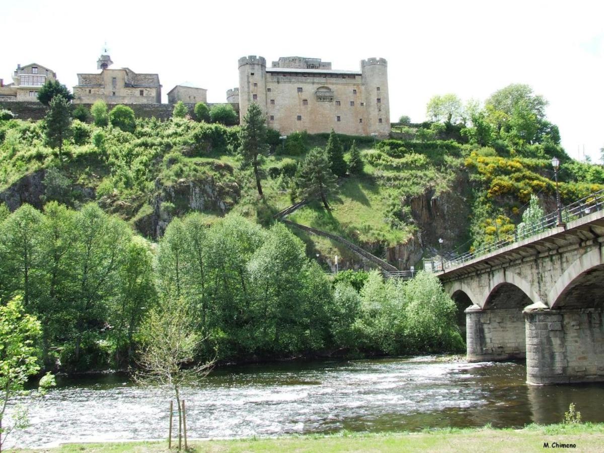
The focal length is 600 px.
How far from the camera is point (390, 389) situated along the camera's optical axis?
2659cm

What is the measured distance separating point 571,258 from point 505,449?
40.7ft

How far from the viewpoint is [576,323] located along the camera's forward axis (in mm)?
25734

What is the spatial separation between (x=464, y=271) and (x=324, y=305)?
10.4 m

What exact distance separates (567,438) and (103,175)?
7393cm

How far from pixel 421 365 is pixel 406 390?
9.90m

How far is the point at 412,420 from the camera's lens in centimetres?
1981

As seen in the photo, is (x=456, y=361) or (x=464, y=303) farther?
(x=464, y=303)

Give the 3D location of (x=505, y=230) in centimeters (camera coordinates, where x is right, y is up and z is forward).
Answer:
(2404, -45, 7031)

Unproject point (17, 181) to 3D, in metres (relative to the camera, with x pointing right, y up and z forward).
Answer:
(-35.39, 5.61, 74.19)

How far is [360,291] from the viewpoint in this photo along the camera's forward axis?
50750 millimetres

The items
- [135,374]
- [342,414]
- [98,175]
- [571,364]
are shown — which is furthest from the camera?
[98,175]

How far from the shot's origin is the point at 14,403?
25.9 meters

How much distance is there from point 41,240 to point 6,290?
394 cm

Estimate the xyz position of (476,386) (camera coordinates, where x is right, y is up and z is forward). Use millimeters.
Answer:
(7760, -7133, 26500)

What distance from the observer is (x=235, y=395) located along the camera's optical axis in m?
26.9

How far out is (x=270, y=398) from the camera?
2553 cm

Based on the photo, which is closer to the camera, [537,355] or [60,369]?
[537,355]

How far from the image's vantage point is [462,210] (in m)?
79.5

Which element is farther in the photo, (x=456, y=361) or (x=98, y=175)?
(x=98, y=175)

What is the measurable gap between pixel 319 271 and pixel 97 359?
17.1 m

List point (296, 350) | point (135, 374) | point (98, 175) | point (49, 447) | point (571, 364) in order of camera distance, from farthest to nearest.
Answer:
point (98, 175)
point (296, 350)
point (135, 374)
point (571, 364)
point (49, 447)

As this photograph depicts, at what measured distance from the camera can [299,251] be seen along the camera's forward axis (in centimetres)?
4462
